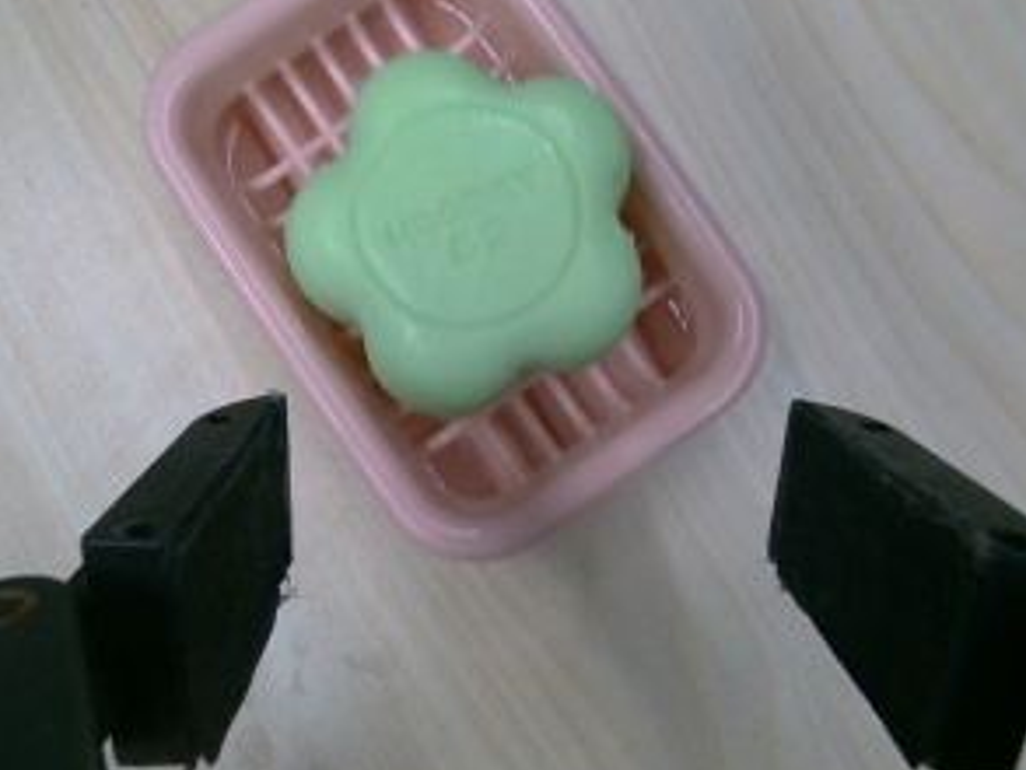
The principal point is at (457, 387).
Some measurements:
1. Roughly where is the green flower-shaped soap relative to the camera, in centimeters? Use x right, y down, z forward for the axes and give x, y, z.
(0.2, -2.5, 12.8)
